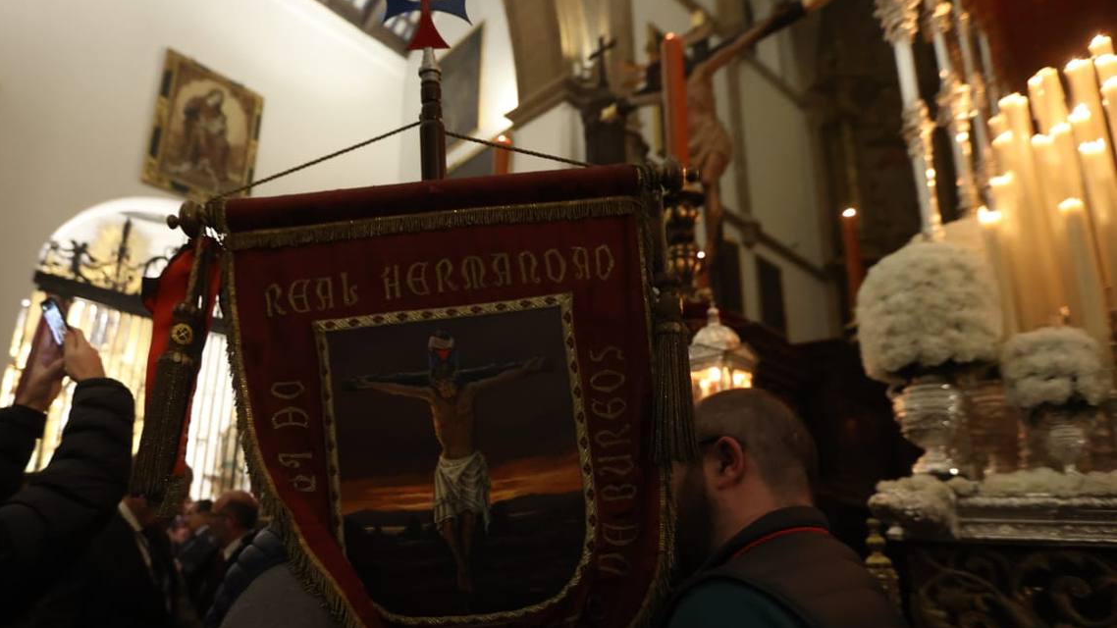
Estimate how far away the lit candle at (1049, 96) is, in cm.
213.5
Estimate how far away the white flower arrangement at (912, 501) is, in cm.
169.7
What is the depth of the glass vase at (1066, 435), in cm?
168.7
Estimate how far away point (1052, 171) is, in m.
2.043
